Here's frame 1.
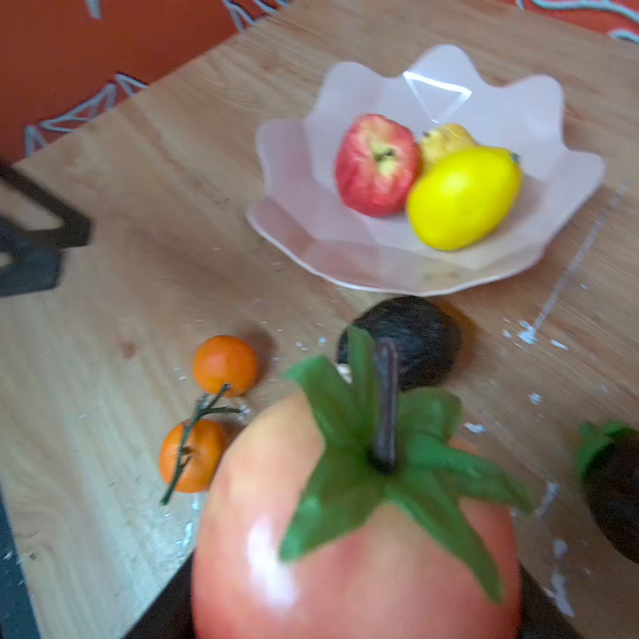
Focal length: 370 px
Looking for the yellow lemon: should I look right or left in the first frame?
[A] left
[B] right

[B]

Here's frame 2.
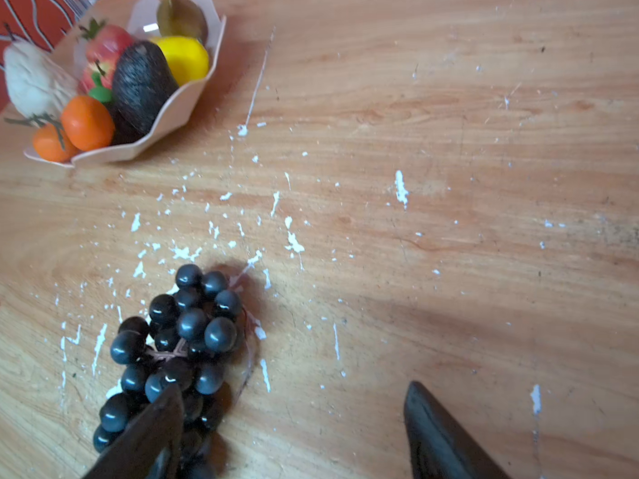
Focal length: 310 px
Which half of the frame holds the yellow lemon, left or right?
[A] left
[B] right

[A]

